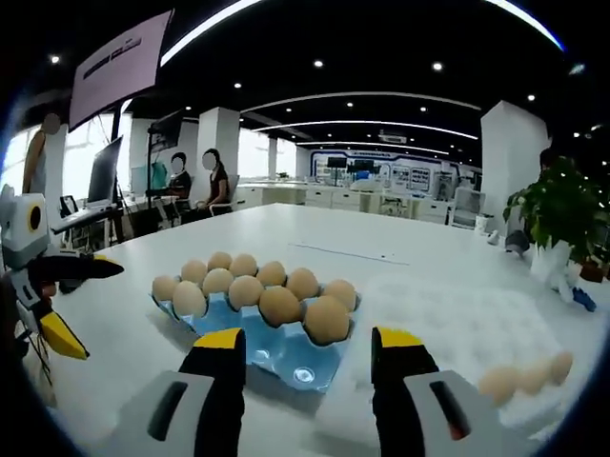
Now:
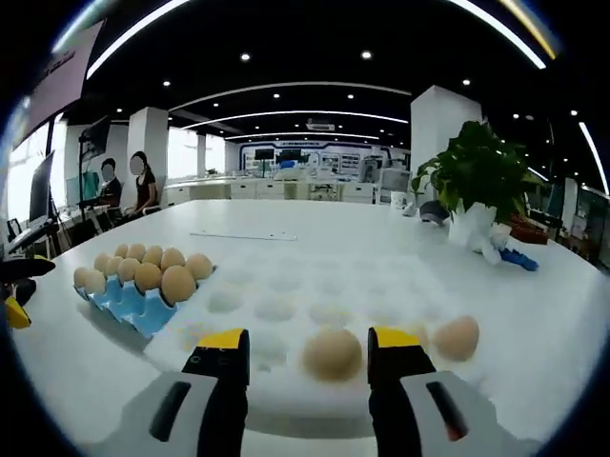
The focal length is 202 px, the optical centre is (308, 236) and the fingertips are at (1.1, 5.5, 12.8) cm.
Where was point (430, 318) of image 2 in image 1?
[544, 355]
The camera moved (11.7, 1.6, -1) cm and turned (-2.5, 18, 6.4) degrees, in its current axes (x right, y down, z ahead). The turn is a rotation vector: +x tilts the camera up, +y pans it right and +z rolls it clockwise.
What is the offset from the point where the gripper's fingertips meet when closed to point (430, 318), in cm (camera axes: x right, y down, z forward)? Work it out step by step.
Match in image 1: (544, 355)
Lens distortion: too large to triangulate
Depth ≈ 15.8 cm
Right of the camera ≈ 11.9 cm
Down from the camera ≈ 8.0 cm
Offset = (right, down, depth) - fingertips = (11.9, 8.0, 15.8) - (1.1, 5.5, 12.8) = (10.8, 2.5, 3.0) cm
Between the fingers? no
